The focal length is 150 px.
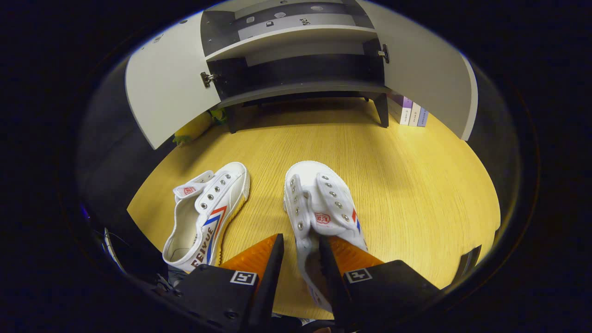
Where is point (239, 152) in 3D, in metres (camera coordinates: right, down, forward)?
(-0.139, -0.047, 0.339)

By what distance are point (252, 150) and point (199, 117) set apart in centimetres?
32.5

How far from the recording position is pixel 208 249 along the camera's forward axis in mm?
142

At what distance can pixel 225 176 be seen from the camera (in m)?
0.21

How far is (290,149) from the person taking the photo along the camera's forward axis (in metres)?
0.31

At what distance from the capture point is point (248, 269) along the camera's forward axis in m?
0.08

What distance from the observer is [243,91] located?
411mm

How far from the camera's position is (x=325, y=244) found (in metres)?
0.11

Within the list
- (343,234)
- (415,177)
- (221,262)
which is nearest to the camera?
(343,234)

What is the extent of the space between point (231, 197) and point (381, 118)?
1.244 ft

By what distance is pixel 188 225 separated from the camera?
0.16m

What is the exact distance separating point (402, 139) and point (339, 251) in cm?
31.5

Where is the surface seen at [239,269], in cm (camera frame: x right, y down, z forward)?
(-4.0, 7.8, 7.5)

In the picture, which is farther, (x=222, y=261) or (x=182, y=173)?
(x=182, y=173)

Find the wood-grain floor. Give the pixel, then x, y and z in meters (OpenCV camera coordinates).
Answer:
(416, 175), at (0.212, 0.012, 0.202)

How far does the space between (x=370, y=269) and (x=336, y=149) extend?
255mm

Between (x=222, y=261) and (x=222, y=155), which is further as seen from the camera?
(x=222, y=155)

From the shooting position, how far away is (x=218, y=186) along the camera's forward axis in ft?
0.63
